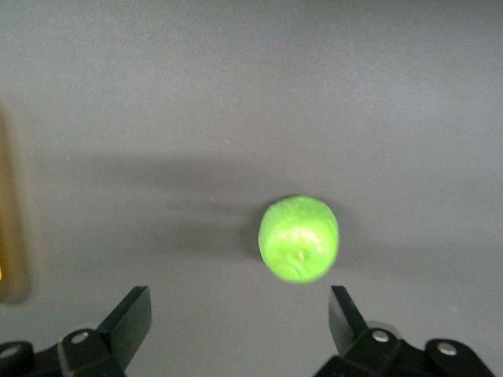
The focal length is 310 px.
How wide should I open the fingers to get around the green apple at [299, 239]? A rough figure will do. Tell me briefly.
Something like 70 mm.

